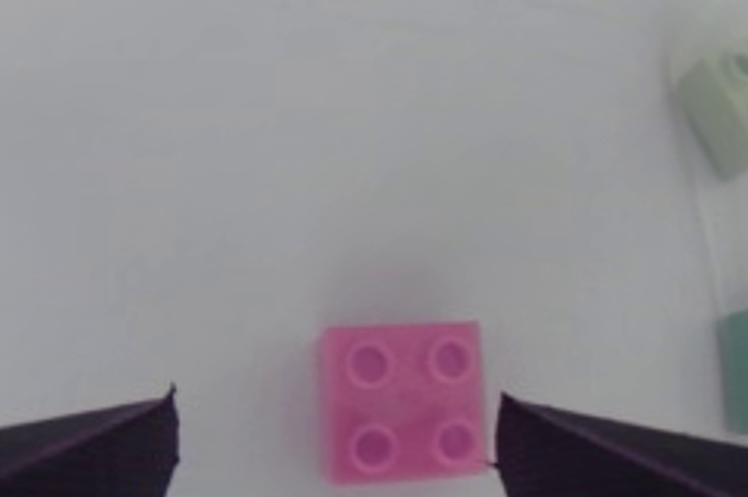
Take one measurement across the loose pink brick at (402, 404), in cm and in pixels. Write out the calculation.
Actual span ≈ 3.0 cm
Edges: (399, 325), (405, 480)
Span in the image = √((405 - 399)² + (480 - 325)²) = 155 px
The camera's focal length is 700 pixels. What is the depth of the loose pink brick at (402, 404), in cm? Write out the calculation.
Depth = focal length · actual span / span in the image = 700 · 3.0 / 155 = 13.5 cm
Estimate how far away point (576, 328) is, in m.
0.161
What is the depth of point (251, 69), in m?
0.168
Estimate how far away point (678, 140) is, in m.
0.179
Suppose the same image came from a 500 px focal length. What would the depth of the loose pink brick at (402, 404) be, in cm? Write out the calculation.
Depth = focal length · actual span / span in the image = 500 · 3.0 / 155 = 9.7 cm
